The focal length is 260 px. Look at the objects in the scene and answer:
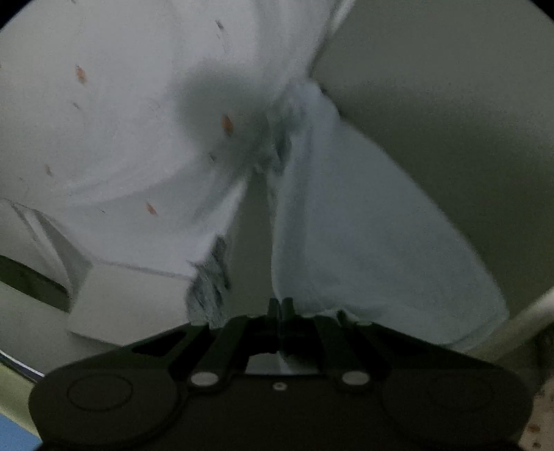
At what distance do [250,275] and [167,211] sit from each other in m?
0.446

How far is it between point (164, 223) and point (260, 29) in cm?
74.1

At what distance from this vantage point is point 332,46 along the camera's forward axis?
1.834 ft

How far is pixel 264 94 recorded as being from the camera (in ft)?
2.086

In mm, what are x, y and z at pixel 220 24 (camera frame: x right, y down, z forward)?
(-164, -568, 482)

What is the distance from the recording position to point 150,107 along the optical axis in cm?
60.5

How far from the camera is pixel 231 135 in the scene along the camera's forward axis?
27.89 inches

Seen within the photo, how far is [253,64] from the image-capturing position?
57.2 cm

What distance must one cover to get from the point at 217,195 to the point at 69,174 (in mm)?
590

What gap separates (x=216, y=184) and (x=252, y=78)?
0.363 metres

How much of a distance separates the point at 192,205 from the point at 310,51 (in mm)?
633

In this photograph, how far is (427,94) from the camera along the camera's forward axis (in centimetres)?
24.2

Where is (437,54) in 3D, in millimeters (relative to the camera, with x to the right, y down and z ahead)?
(204, -246, 228)

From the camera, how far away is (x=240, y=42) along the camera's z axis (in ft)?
1.724

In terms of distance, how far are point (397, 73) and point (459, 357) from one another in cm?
39.9

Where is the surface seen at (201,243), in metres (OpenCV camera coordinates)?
(-0.326, 0.007, 0.996)

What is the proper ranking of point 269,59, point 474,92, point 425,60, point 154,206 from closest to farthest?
point 474,92, point 425,60, point 269,59, point 154,206

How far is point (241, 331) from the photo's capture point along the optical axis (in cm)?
8.8

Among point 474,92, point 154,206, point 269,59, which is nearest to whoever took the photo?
point 474,92

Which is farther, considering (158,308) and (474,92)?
(158,308)

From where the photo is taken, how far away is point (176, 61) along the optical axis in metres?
0.531

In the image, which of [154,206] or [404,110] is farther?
[154,206]

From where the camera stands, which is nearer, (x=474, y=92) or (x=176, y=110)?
(x=474, y=92)
